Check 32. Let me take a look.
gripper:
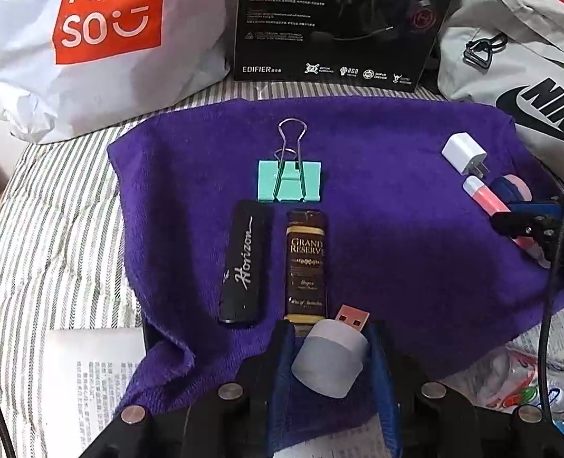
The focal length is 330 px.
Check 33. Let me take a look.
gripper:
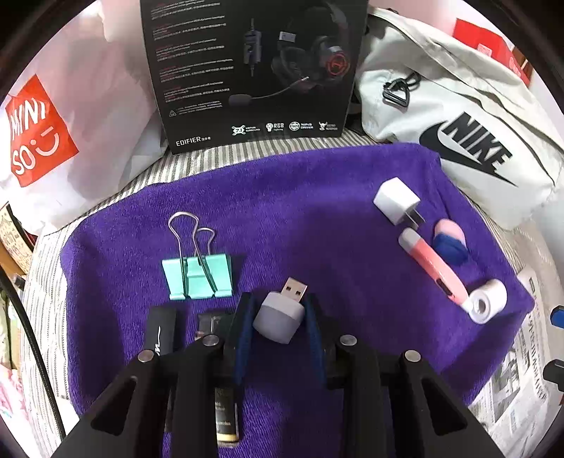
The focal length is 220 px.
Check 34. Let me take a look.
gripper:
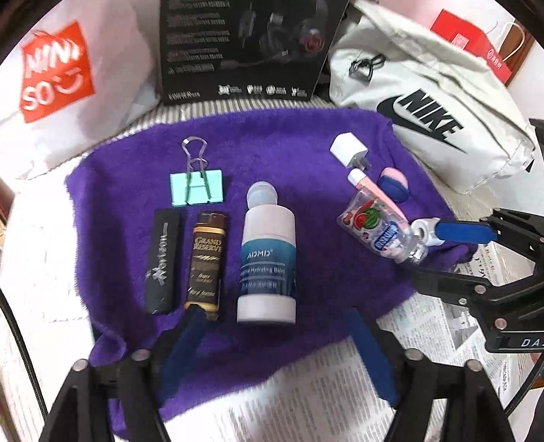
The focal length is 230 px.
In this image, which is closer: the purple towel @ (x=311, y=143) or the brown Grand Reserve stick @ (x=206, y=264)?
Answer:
The brown Grand Reserve stick.
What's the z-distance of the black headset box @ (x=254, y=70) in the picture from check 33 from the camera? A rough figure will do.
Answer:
15 cm.
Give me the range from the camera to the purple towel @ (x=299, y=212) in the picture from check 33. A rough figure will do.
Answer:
16 cm.
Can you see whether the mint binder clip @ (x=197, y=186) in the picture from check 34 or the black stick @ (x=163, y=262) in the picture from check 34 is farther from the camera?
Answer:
The mint binder clip.
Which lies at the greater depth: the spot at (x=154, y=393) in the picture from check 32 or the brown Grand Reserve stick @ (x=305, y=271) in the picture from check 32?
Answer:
The brown Grand Reserve stick @ (x=305, y=271) in the picture from check 32.
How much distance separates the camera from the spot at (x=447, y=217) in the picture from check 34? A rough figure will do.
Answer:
20 cm.
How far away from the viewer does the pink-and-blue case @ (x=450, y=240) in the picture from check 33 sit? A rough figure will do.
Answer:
13 cm.
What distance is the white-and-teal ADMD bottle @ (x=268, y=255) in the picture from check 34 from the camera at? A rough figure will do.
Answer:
13 cm.
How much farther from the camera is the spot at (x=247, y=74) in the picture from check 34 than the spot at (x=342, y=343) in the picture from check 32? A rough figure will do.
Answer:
15 cm.
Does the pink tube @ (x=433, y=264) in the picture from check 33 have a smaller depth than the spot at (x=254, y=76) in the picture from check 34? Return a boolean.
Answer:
True
